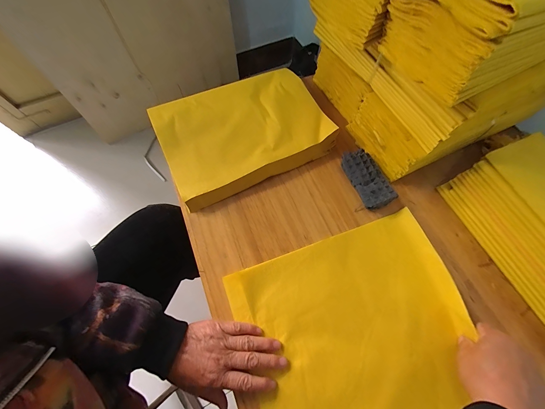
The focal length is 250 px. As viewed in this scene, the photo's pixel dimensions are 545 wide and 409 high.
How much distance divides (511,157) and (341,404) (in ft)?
1.374

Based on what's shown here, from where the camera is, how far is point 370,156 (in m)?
0.437

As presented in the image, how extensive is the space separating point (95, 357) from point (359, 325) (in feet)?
1.068

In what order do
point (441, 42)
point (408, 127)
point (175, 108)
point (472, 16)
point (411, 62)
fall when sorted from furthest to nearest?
point (175, 108)
point (408, 127)
point (411, 62)
point (441, 42)
point (472, 16)

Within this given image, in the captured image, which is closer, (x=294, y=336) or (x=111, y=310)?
(x=111, y=310)

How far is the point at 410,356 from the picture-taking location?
1.076 ft

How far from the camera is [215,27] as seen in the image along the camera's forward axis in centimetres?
90.5

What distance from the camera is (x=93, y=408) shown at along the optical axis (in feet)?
0.844

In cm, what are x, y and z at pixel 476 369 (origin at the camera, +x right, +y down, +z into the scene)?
(22.0, 17.9, 26.8)

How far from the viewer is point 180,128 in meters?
0.449

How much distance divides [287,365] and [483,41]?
1.362 feet

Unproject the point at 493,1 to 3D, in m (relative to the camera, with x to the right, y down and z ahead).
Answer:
(0.195, -0.179, 0.218)

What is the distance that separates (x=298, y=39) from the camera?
115.9 centimetres

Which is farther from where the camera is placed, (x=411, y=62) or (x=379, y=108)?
(x=379, y=108)

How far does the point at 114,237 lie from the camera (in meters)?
0.426

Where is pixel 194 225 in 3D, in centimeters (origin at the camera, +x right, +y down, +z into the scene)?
(-12.7, 3.4, 40.4)

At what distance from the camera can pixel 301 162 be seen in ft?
1.473

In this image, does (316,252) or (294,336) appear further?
(316,252)

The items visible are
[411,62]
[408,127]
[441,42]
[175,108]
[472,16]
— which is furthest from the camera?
[175,108]

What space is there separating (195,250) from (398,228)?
0.321 meters

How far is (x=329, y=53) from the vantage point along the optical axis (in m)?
0.467

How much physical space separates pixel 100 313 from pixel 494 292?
536 millimetres

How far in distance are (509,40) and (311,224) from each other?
0.988ft
